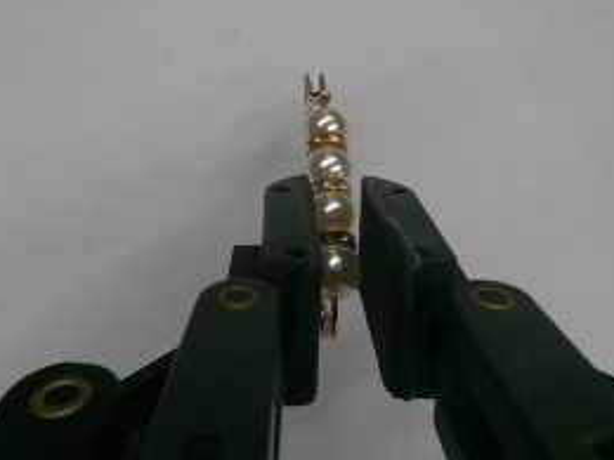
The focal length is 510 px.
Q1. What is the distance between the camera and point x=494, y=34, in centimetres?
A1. I'd estimate 18.7 cm.

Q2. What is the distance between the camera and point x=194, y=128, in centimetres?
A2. I'd estimate 15.8 cm.

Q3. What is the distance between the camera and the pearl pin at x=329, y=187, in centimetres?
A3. I'd estimate 10.4 cm.

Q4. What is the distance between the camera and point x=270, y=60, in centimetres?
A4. I'd estimate 17.1 cm.

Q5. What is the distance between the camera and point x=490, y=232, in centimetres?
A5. I'd estimate 15.8 cm.

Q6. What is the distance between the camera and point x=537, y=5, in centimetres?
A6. I'd estimate 19.5 cm.

